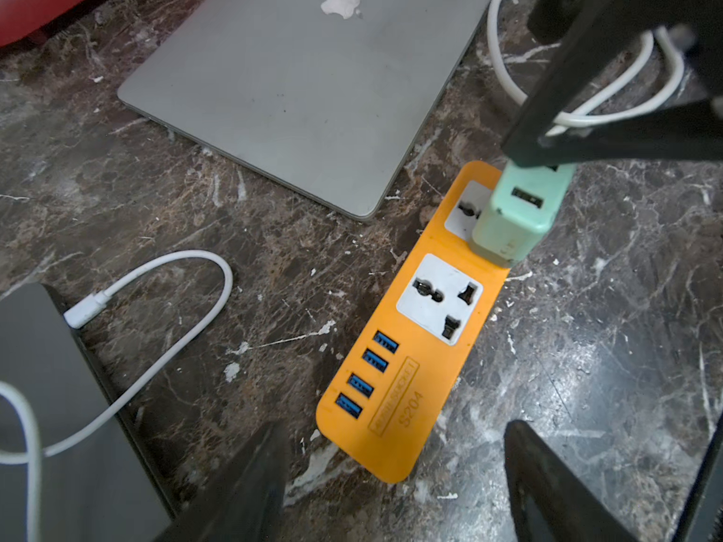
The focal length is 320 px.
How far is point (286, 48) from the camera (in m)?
0.241
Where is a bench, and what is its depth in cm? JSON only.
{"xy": [630, 318], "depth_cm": 18.5}
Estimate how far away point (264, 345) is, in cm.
18.2
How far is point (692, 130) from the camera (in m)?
0.087
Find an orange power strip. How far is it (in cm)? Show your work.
Location: (434, 367)
Edge pixels: (386, 293), (474, 344)
Apparent span = sqrt((474 - 386)^2 + (344 - 293)^2) = 102 px
Physical span ≈ 4.8 cm
Depth = focal length * physical span / apparent span = 320 * 4.8 / 102 = 15.1 cm
